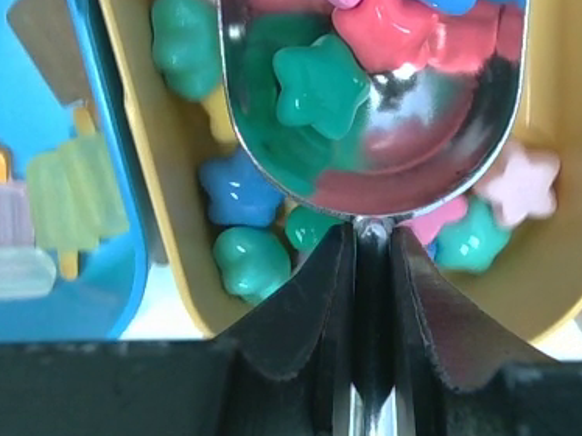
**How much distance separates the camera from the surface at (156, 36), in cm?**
13.2 cm

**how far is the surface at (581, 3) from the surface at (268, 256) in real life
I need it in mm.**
98 mm

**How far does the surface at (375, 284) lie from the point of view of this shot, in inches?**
4.8 in

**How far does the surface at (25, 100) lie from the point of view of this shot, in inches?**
6.2 in

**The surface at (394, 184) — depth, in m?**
0.130 m

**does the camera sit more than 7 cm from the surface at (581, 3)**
yep

